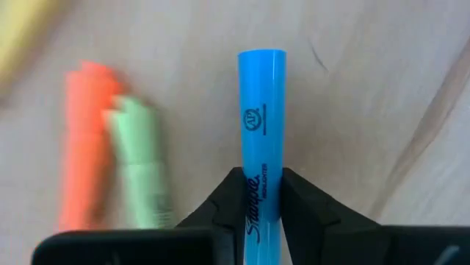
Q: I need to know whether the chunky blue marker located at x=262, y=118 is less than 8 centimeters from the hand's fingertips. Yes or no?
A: Yes
